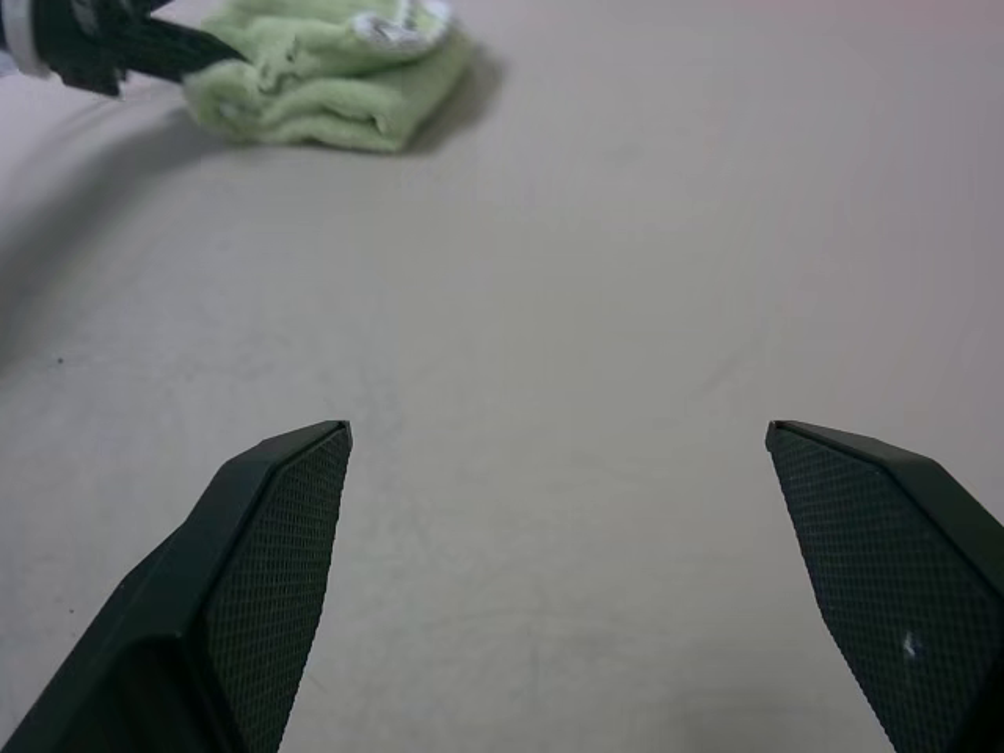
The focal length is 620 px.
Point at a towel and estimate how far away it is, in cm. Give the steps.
Position in the image: (323, 79)
Endpoints: (189, 76), (463, 76)
Apparent size = 463 − 189 = 274 px
True size ≈ 15.8 cm
Depth = focal length × true size ÷ apparent size = 620 × 15.8 ÷ 274 = 35.8 cm
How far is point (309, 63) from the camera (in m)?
0.334
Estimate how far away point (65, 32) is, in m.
0.326
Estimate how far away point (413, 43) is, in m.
0.328
